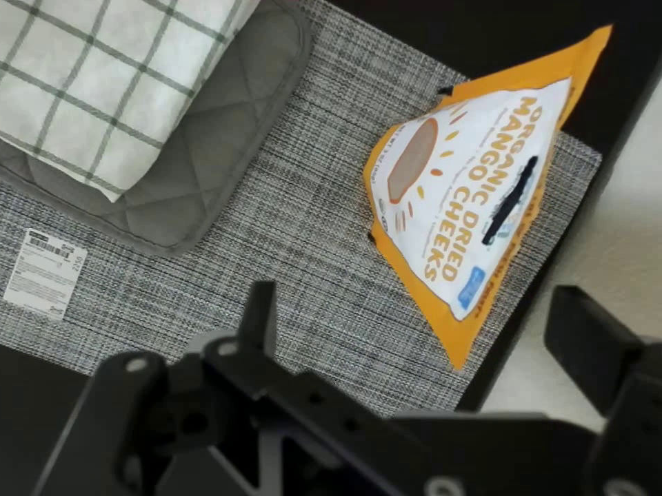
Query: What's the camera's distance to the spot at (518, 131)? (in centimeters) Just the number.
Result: 24.8
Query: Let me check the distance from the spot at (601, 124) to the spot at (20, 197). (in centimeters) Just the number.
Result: 43.4
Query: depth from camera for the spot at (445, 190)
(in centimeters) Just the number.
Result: 27.3
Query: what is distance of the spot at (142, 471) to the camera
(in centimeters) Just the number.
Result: 8.7
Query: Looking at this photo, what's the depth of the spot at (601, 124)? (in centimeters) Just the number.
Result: 39.2
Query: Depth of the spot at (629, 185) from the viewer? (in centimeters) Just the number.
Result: 37.7
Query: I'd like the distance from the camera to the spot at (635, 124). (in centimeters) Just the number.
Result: 39.3
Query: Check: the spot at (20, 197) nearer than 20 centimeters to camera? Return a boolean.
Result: false
